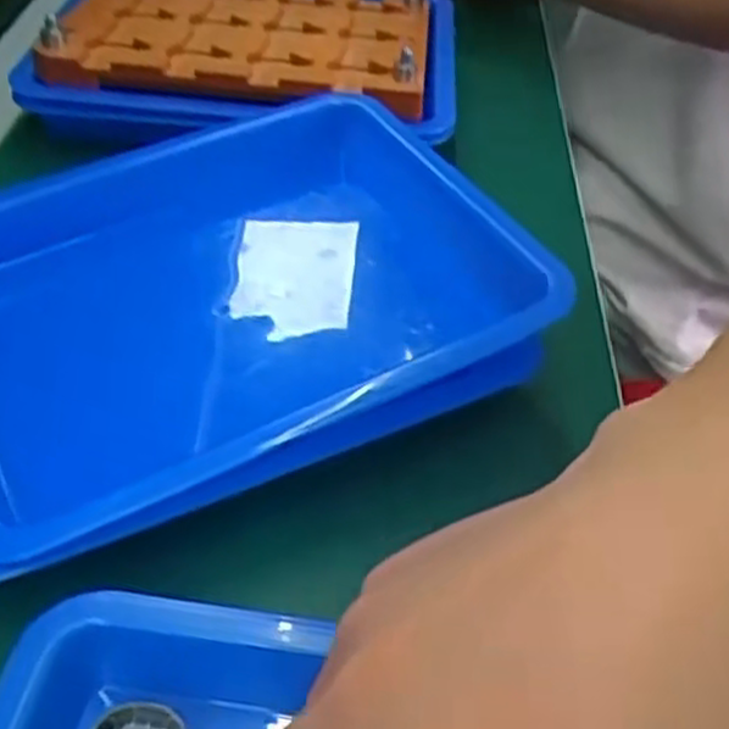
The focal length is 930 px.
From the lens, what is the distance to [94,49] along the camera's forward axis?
45.2 centimetres

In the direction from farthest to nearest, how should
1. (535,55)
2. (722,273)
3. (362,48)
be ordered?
(722,273), (535,55), (362,48)

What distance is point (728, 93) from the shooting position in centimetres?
54.5

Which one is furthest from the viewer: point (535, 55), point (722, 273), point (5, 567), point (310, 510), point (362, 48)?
point (722, 273)

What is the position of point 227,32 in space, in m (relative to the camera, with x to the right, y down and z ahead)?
(-0.072, -0.176, 0.490)

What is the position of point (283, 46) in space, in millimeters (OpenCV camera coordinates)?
(-42, -165, 481)

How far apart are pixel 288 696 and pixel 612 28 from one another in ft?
1.510

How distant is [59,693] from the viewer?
0.803ft

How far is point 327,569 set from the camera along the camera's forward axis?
307 millimetres

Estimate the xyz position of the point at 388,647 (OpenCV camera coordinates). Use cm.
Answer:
(0.5, 5.4, 17.7)

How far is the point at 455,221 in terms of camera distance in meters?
0.368

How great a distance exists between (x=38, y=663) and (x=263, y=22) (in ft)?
1.220

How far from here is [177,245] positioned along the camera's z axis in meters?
0.405

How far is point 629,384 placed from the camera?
707 millimetres

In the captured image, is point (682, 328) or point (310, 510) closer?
point (310, 510)

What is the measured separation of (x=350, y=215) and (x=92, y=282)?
0.114m

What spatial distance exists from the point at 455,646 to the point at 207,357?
0.899ft

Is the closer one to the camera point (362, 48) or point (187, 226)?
point (187, 226)

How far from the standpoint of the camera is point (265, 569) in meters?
0.299

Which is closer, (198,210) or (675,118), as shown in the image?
(198,210)

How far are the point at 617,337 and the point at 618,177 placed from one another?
0.115 metres

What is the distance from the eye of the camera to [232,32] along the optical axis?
49.1 centimetres

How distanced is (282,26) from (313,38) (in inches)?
0.94
